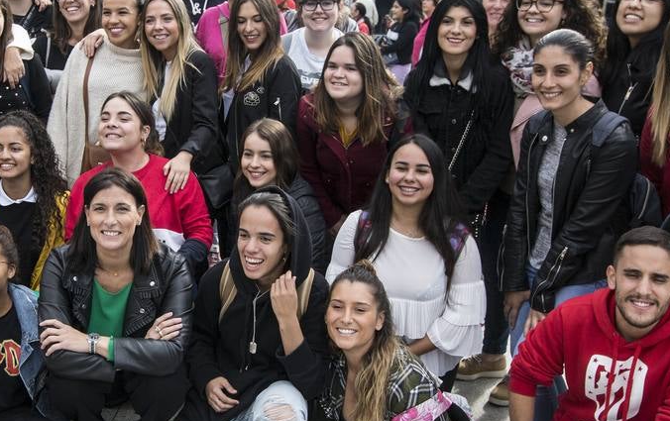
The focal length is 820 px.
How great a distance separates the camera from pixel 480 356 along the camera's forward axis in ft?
14.4

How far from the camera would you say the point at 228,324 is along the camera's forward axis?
3.11 meters

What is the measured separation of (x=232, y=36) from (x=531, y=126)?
1637 mm

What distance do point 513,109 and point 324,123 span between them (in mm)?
881

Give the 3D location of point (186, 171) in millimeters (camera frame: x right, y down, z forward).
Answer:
(-690, -180, 3778)

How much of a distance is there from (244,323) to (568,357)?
1146mm

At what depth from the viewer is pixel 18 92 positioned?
4158 mm

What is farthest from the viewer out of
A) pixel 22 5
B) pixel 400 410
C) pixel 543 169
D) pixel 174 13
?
pixel 22 5

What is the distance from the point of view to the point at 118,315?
10.3 feet

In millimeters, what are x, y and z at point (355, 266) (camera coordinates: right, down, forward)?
(68, 210, 3059)

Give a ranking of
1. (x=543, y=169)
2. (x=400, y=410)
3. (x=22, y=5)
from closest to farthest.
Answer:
(x=400, y=410) → (x=543, y=169) → (x=22, y=5)

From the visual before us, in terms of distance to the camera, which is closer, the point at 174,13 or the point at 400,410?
the point at 400,410

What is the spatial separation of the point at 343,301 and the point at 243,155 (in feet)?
3.67

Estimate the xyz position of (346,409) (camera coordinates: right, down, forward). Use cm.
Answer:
(4, 71, 293)

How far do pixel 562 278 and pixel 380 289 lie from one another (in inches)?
32.7

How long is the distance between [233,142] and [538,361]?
6.57 ft

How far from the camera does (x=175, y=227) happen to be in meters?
3.73

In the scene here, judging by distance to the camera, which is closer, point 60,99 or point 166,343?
point 166,343

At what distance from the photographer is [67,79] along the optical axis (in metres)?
4.22

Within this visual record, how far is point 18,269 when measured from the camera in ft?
10.8

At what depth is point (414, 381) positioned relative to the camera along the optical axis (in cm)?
283

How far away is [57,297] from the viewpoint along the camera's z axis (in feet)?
10.1

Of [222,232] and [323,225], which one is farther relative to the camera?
[222,232]
